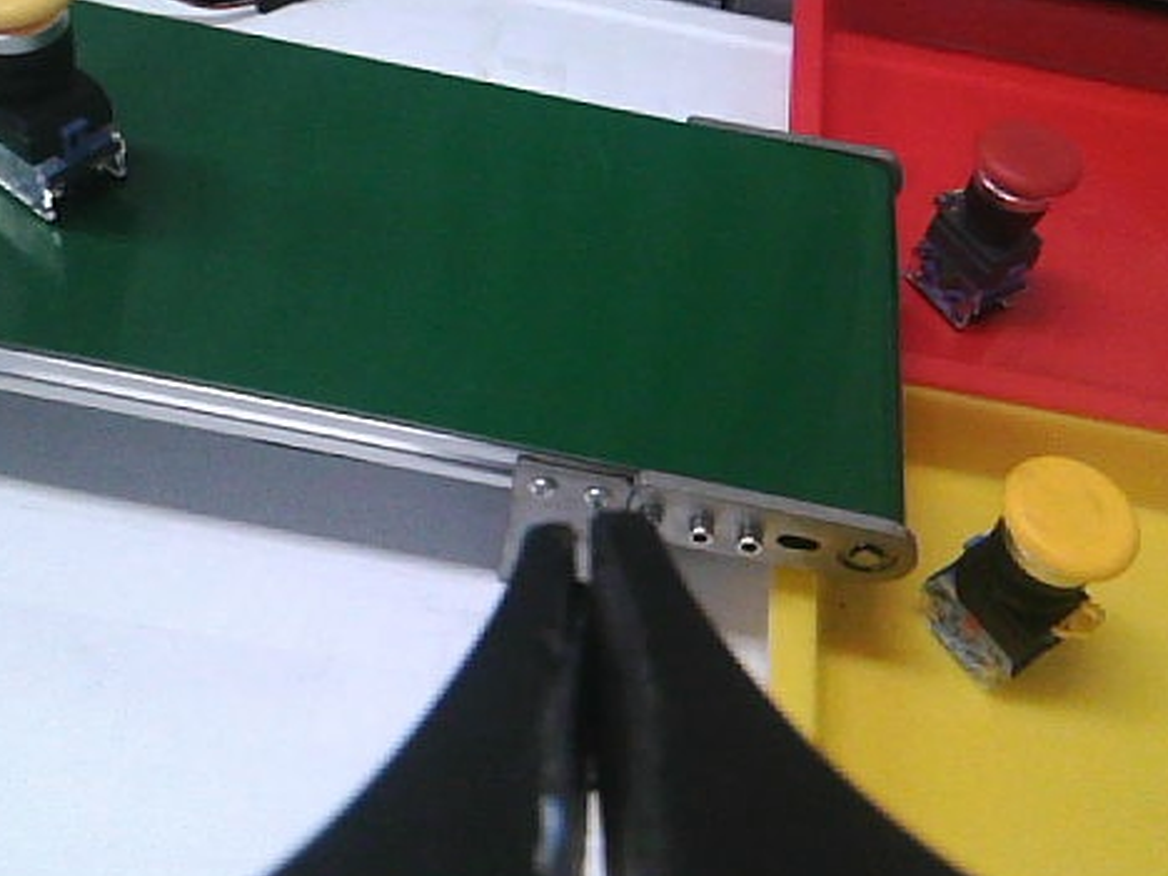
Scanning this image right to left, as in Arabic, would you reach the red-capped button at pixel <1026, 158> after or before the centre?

Before.

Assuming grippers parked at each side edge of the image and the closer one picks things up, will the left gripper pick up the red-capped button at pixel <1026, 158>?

No.

